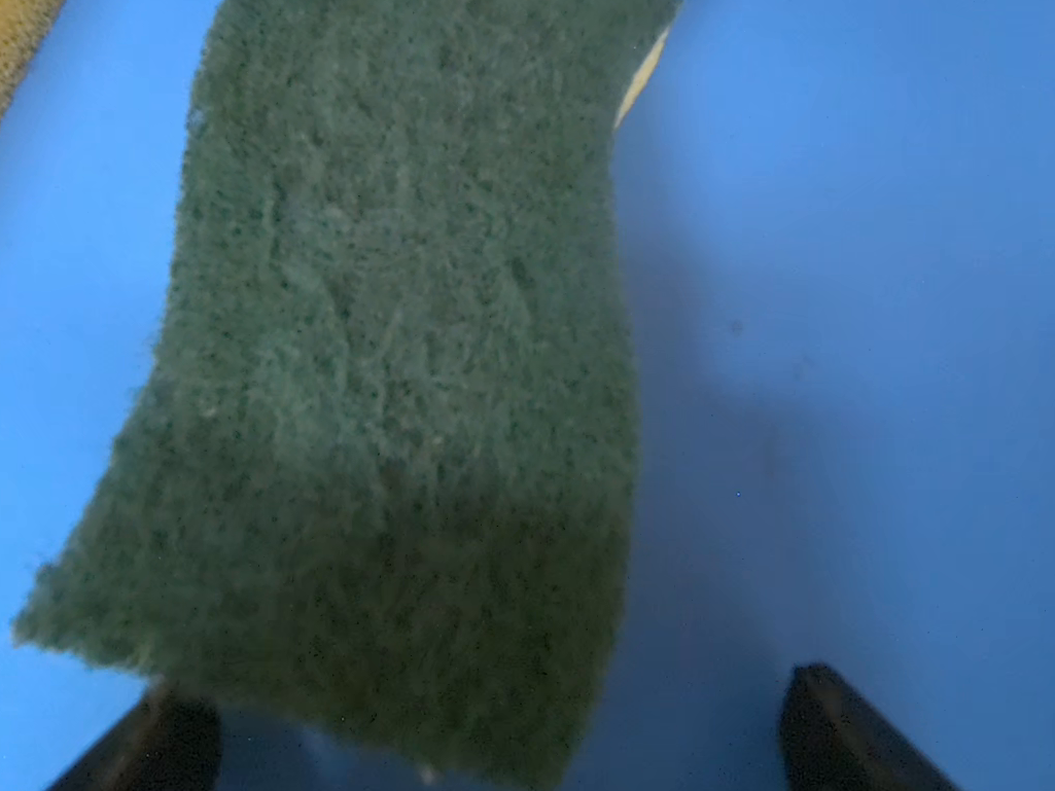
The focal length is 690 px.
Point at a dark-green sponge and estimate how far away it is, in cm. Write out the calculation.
Position in the image: (349, 545)
Opposite edges: (174, 254), (635, 397)
Apparent size = sqrt((635 - 174)^2 + (397 - 254)^2) = 483 px
Real size ≈ 6.6 cm
Distance from the camera = focal length * real size / apparent size = 690 * 6.6 / 483 = 9.4 cm
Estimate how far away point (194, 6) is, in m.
0.14
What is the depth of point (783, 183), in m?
0.12
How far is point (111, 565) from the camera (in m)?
0.09
